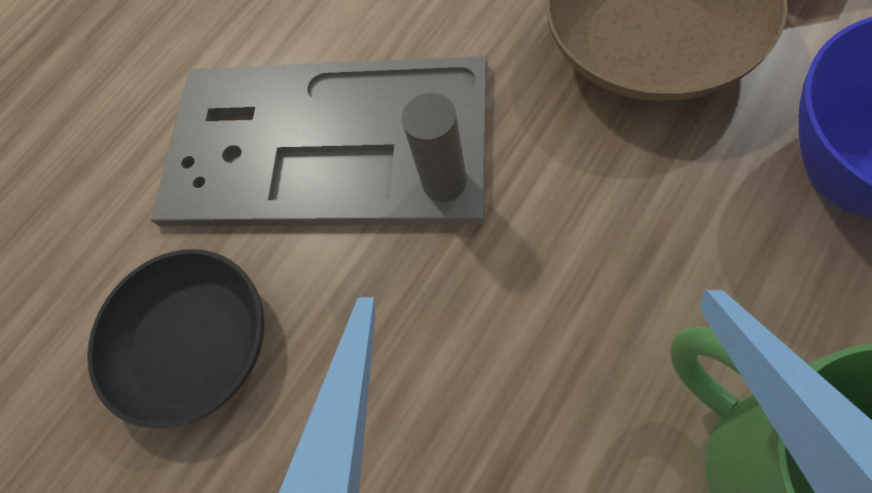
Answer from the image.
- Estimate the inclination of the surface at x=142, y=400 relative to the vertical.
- 49 deg.
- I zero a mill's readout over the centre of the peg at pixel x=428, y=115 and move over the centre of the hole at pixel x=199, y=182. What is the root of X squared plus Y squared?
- 14 centimeters.
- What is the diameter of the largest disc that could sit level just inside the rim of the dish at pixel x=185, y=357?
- 8 centimeters.
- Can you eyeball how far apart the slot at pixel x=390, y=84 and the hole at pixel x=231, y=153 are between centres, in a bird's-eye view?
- 10 centimeters.
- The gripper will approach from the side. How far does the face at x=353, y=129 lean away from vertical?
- 90 deg.
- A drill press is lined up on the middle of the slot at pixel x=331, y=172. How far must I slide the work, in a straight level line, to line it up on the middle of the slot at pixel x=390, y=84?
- 6 centimeters.
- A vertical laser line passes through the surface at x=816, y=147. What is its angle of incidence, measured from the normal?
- 77 deg.
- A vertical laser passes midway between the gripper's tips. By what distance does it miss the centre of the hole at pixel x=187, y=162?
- 22 centimeters.
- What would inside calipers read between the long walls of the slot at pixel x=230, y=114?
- 1 centimeter.
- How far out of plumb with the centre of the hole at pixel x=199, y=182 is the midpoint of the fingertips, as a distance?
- 20 centimeters.
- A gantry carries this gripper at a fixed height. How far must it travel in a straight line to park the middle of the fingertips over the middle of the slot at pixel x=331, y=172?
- 15 centimeters.
